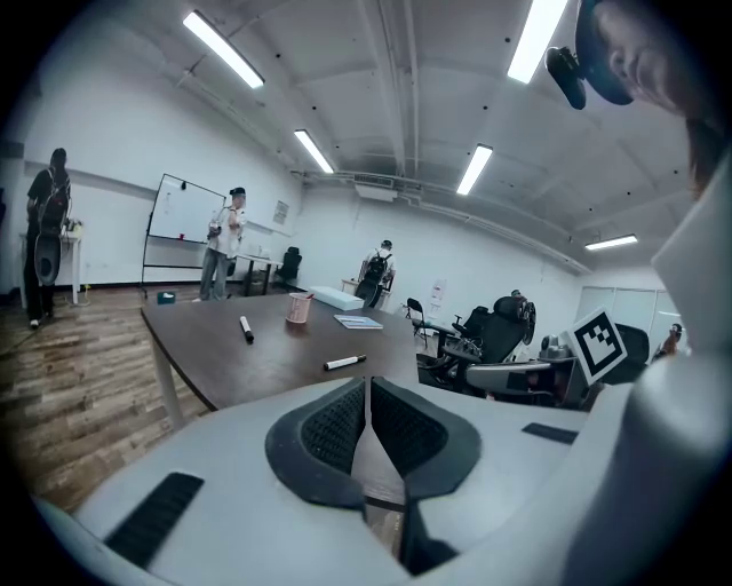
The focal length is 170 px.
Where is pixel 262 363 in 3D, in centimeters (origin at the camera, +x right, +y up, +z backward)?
(-24.5, -16.8, -35.1)

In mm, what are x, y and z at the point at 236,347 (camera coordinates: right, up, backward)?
(-333, -142, -365)

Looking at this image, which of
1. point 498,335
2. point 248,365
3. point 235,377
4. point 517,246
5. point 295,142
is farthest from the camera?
point 517,246

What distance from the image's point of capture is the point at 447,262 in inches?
154.47

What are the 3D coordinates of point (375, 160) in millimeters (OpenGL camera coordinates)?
(195, 3046, -3441)

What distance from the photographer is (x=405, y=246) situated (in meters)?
4.165

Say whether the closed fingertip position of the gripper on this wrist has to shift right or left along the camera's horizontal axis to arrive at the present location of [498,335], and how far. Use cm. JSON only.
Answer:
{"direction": "right", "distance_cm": 92.7}

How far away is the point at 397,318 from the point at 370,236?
3.557 m

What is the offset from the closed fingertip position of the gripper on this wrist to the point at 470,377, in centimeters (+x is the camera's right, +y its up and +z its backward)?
(12.2, -5.4, -7.5)

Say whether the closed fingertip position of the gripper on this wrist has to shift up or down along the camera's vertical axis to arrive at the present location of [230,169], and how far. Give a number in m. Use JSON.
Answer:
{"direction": "up", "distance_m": 2.417}

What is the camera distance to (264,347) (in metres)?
0.416

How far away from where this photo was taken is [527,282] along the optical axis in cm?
343.4

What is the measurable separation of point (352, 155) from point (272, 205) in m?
2.314

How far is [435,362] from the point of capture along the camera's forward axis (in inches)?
51.14

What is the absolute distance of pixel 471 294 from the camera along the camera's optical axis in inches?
148.79

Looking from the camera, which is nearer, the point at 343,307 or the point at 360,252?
the point at 343,307

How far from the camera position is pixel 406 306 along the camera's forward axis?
161.26 inches

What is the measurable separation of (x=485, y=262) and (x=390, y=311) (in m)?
2.660

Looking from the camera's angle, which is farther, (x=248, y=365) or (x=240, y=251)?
(x=240, y=251)

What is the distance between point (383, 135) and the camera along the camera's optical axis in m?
2.596

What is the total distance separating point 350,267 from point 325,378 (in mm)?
4207

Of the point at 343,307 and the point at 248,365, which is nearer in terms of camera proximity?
the point at 248,365

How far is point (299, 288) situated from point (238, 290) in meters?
1.814

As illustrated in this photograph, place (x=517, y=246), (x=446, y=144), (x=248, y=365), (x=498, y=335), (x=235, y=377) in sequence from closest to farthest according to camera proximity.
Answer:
(x=235, y=377)
(x=248, y=365)
(x=498, y=335)
(x=446, y=144)
(x=517, y=246)

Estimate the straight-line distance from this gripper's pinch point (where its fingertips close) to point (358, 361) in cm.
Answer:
40.9

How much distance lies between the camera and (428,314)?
157.21 inches

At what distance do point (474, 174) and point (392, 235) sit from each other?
7.879 ft
